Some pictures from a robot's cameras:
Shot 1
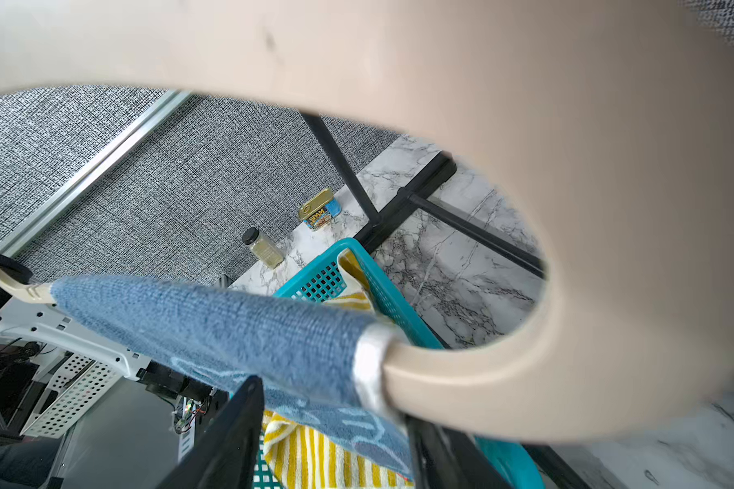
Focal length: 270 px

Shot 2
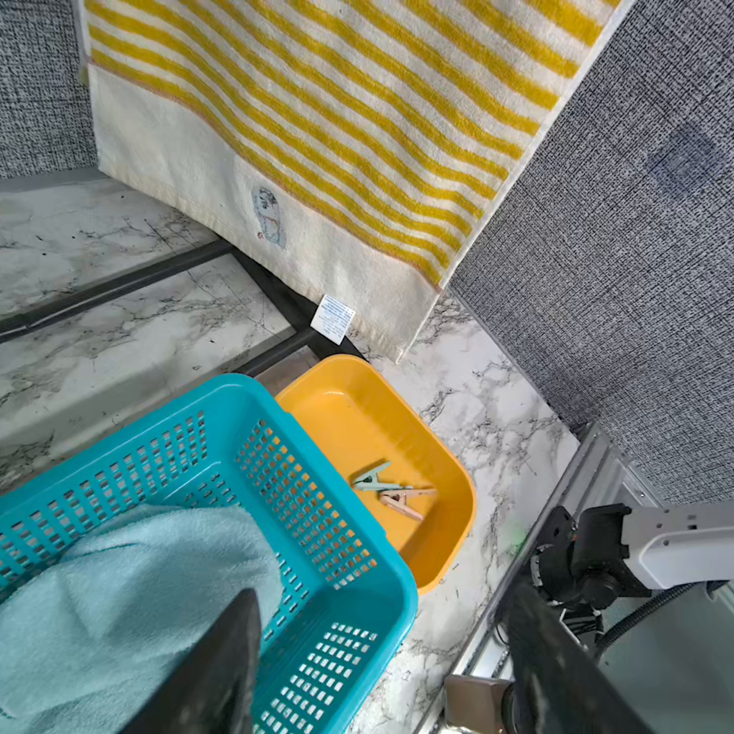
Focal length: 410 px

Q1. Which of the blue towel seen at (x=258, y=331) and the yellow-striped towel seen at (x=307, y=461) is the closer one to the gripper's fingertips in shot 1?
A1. blue towel

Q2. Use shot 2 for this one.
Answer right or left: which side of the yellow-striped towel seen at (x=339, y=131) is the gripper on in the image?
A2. right

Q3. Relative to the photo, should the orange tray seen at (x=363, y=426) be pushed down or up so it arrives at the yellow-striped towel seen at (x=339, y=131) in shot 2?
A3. up

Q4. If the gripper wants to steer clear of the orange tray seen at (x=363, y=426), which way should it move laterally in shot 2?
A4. right

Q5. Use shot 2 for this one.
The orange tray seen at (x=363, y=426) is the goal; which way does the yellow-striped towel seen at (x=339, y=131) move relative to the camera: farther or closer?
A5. farther

